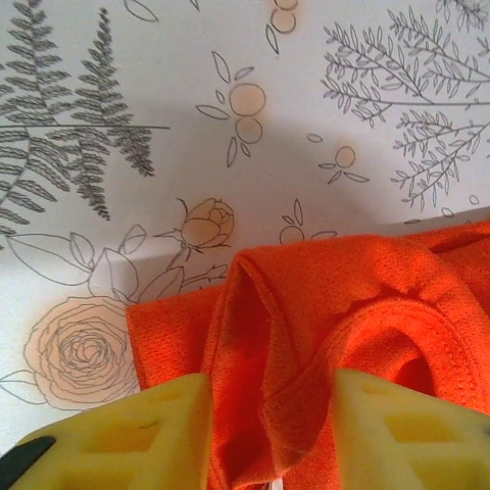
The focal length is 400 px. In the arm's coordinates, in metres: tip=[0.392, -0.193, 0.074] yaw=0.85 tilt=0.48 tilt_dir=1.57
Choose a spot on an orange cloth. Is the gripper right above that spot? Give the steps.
Orange cloth: pixel (469, 315)
Spot straight below the gripper: (264, 381)
Offset right in the image ≈ 0.073 m
Offset up in the image ≈ 0.006 m
Image right, in the arm's axes = (cos(yaw), sin(yaw)) = (cos(0.85), sin(0.85)) = (0.660, 0.751)
Image up, in the arm's axes = (-sin(yaw), cos(yaw)) = (-0.751, 0.660)
Move = offset right × image right + offset up × image up = 0.073 × (0.660, 0.751) + 0.006 × (-0.751, 0.660) = (0.044, 0.059) m
Goal = tip + move = (0.392, -0.193) + (0.044, 0.059) = (0.436, -0.134) m
Length of the move = √(0.044² + 0.059²) = 0.074 m
Lined up (within 0.02 m)? 0.074 ≥ 0.02, so no
